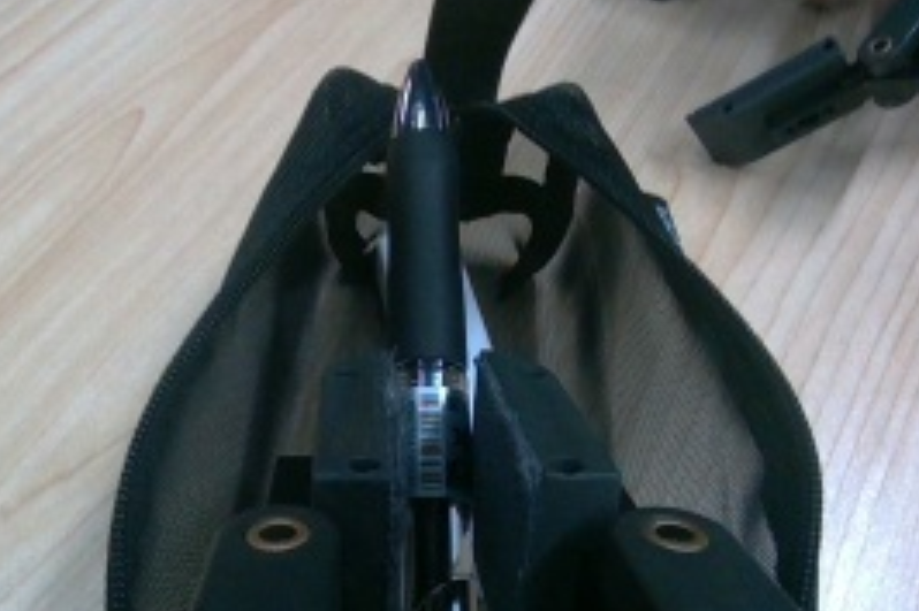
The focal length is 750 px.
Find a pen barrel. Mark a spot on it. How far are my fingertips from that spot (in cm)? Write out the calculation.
Where the fingertips would meet: pixel (426, 444), depth ≈ 11.4 cm
Pen barrel: pixel (426, 291), depth ≈ 11.1 cm
Forward = object depth - fingertip depth = 11.1 - 11.4 = -0.3 cm
Right of the fingertips ≈ 0.0 cm
Down from the fingertips ≈ -2.3 cm
Distance = √(forward² + right² + down²) = √((-0.3)² + 0.0² + (-2.3)²) = 2.3 cm
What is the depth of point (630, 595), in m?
0.07
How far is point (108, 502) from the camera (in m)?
0.18
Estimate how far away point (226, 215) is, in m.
0.22
